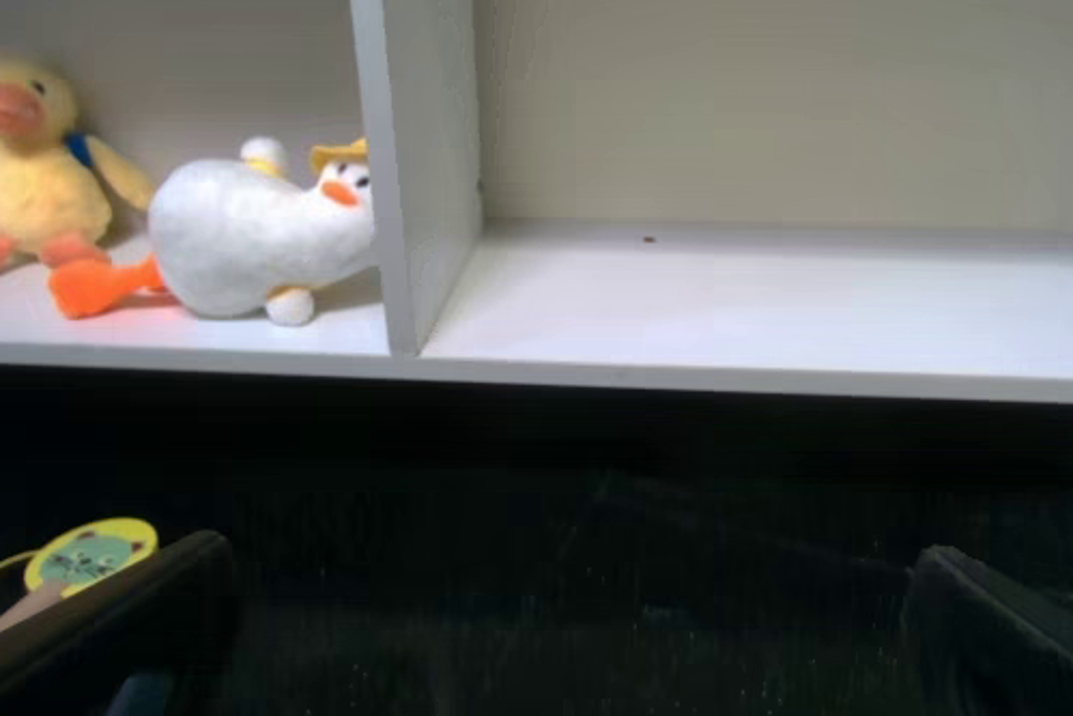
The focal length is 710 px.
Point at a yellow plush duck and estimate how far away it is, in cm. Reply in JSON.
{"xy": [18, 147], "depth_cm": 38.9}
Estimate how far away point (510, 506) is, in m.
0.36
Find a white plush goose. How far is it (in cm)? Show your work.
Position in the image: (256, 233)
Edges: (211, 315), (215, 160)
Span in the image = sqrt((215 - 211)^2 + (315 - 160)^2) = 155 px
Real span ≈ 7.8 cm
Depth = focal length * real span / span in the image = 710 * 7.8 / 155 = 35.7 cm
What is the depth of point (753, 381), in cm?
32.1
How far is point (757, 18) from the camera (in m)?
0.44
